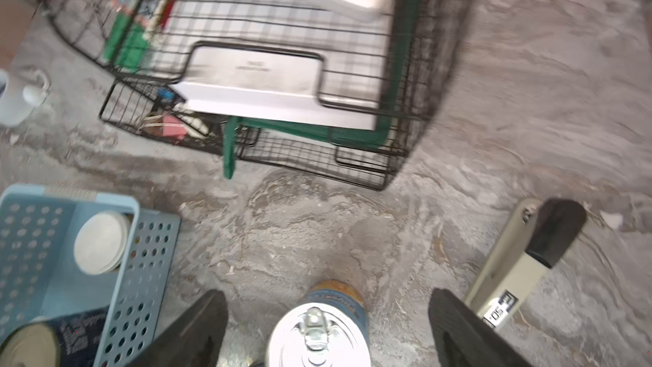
Alignment to the metal pull-tab can at (318, 342), two components please: lateral and vertical.
Answer: 1.0 cm left, then 12.5 cm down
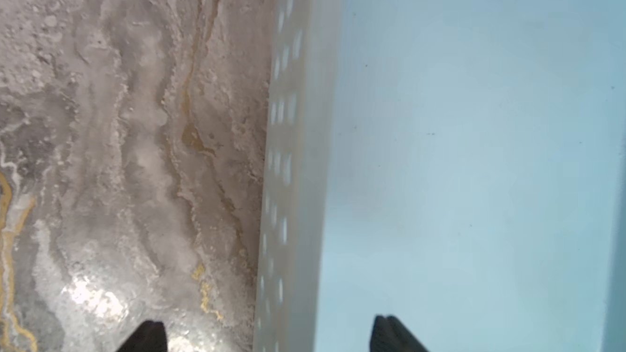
Alignment to the basket at (498, 177), two components please: lateral and vertical.
Answer: 11.1 cm right, then 0.8 cm up
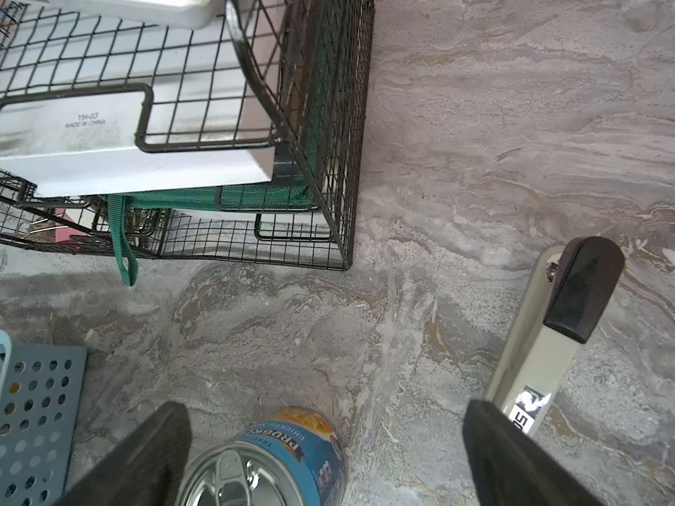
Alignment to the light blue basket at (11, 466), two components please: lateral and vertical.
Answer: 26.6 cm left, then 19.8 cm down
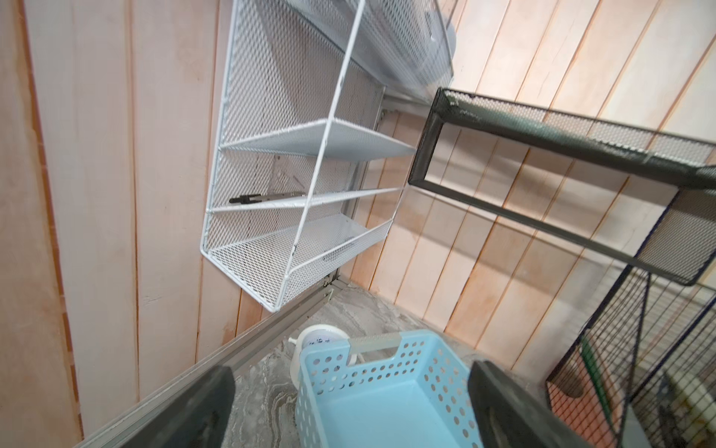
Alignment to the basket at (399, 400), two components please: lateral and vertical.
Answer: 6.6 cm right, then 26.4 cm down
